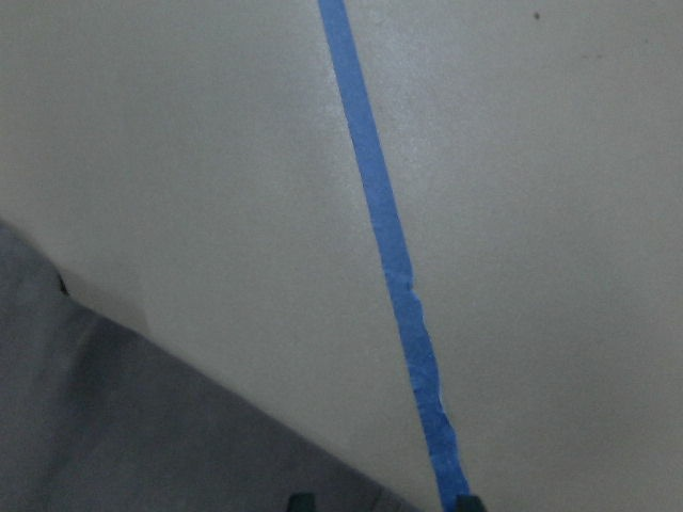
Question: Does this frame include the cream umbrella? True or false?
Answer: False

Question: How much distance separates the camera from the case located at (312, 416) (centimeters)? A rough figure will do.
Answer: Case not found

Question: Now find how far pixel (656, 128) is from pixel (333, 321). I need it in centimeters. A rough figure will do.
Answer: 14 centimetres

